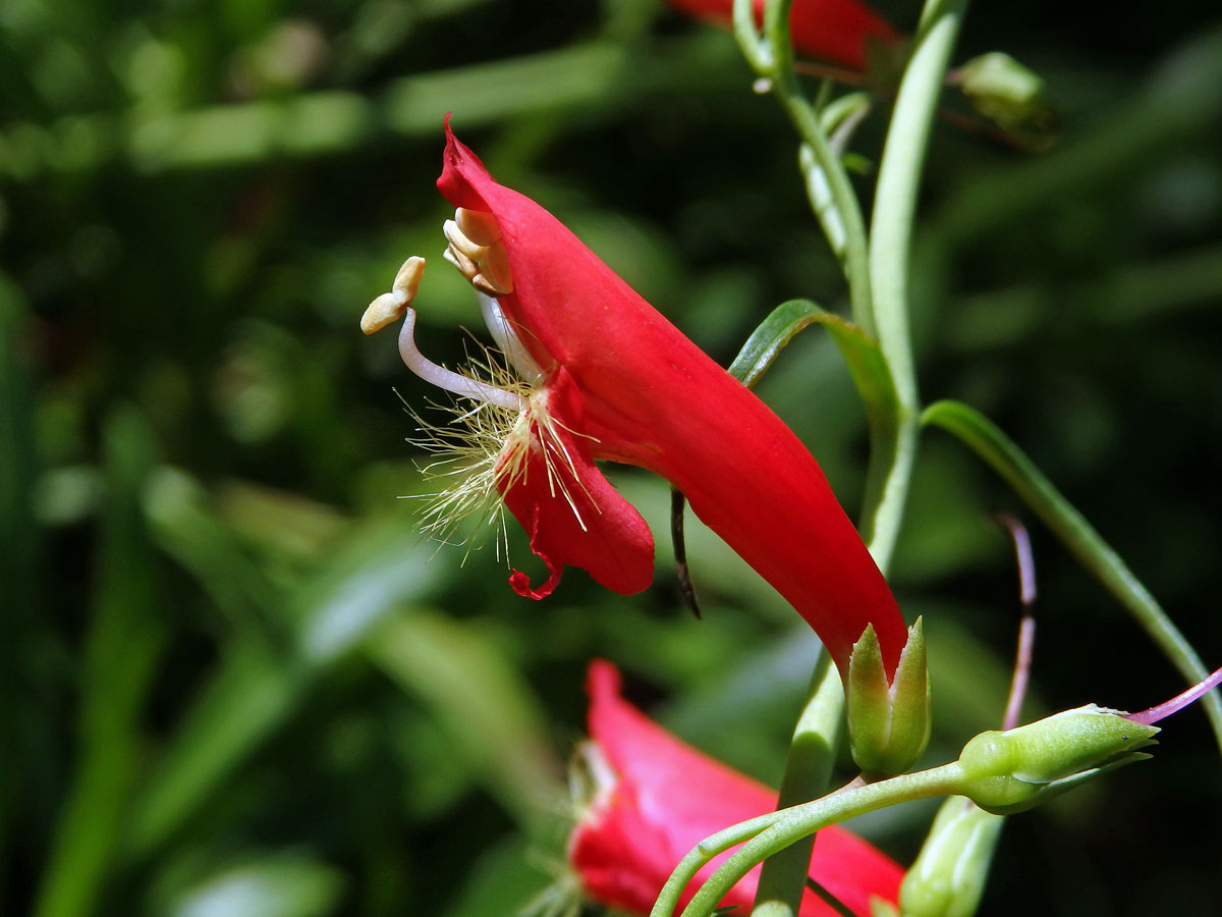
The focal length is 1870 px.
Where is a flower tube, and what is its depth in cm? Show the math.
Location: (630, 421)
Endpoints: (440, 185), (894, 665)
Apparent size = √((894 − 440)² + (665 − 185)²) = 661 px
Physical size ≈ 2.7 cm
Depth = focal length × physical size ÷ apparent size = 1870 × 2.7 ÷ 661 = 7.6 cm
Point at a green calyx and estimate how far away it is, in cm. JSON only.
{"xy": [1047, 756], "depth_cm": 7.1}
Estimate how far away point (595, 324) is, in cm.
7.5
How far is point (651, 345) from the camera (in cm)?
7.6
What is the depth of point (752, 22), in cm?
8.7
